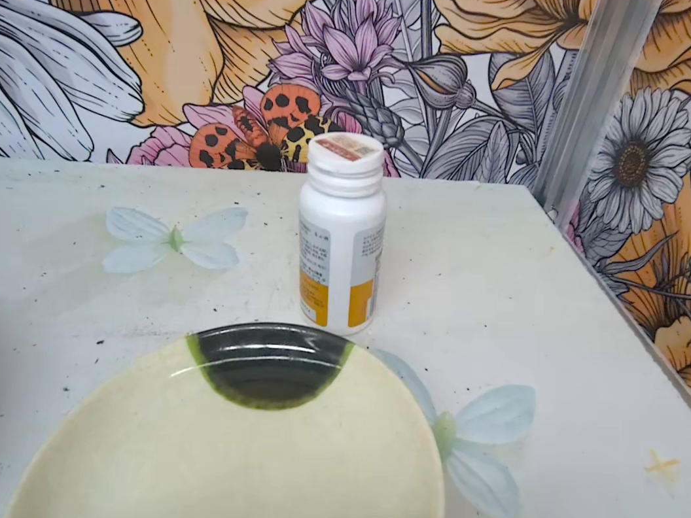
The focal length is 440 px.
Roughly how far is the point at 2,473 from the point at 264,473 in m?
0.12

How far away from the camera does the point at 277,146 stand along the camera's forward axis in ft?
1.50

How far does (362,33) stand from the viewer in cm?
41.0

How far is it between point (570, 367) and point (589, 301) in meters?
0.08

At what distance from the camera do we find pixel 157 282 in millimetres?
312

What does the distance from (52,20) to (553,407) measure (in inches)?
17.76

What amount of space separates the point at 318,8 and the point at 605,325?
0.33 meters

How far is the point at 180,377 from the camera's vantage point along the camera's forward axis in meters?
0.21

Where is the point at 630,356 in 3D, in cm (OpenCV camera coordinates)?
(19.8, 6.4, 27.9)

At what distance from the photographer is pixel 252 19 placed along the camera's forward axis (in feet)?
1.31

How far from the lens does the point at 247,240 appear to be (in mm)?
356

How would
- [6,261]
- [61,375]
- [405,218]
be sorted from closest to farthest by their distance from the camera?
[61,375]
[6,261]
[405,218]

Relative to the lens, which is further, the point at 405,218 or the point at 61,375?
the point at 405,218

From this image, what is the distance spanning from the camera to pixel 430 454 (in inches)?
6.62

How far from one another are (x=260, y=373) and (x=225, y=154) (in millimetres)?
295

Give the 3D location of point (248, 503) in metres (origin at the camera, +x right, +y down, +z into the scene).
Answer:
(-0.037, 0.091, 0.169)

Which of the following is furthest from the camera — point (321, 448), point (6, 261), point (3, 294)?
point (6, 261)

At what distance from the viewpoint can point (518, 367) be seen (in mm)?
267

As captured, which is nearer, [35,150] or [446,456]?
[446,456]

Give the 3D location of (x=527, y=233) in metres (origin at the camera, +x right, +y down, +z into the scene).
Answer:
(0.171, -0.020, 0.396)

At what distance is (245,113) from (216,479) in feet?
1.10

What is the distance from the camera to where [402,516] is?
0.513 feet

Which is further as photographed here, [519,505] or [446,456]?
[446,456]
